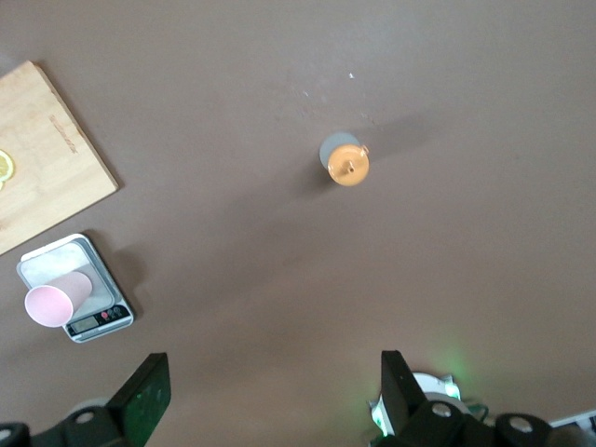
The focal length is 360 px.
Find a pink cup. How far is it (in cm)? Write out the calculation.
Location: (52, 303)
Opposite edges: (52, 280), (68, 319)
Size in the image = √((68 − 52)² + (319 − 280)²) = 42 px
True size ≈ 6.9 cm
Distance from the camera = focal length × true size ÷ size in the image = 360 × 6.9 ÷ 42 = 59.1 cm
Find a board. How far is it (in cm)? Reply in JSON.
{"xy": [60, 177], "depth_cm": 63.5}
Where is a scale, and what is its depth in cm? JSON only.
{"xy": [104, 314], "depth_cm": 70.7}
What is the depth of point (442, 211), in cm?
64.2
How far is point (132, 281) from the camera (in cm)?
70.8
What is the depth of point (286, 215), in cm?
65.6
